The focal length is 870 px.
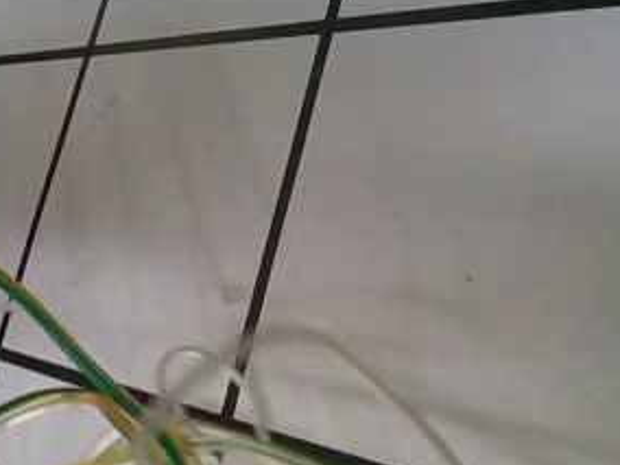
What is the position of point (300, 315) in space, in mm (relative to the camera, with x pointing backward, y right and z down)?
(-193, -2, 19)

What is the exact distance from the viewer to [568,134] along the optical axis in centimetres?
16.7

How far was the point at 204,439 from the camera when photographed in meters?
0.199

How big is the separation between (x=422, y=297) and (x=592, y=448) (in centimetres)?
4.5

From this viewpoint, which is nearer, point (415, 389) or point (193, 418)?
point (415, 389)

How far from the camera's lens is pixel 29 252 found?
0.267 meters

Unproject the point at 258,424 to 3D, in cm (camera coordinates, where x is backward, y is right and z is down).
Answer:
(-19.1, -1.1, 4.3)

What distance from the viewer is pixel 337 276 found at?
0.626ft

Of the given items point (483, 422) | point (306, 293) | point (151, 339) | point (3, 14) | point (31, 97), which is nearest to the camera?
point (483, 422)

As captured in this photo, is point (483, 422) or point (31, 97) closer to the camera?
point (483, 422)

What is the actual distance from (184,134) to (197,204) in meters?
0.023

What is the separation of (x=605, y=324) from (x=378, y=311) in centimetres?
4.8

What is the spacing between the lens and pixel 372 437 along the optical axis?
6.81 inches

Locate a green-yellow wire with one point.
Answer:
(5, 280)

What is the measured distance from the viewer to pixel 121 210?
0.243 m

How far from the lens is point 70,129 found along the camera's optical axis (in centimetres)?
27.1

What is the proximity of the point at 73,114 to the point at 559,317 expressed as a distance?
0.176 meters

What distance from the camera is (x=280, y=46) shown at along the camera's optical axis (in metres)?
0.223
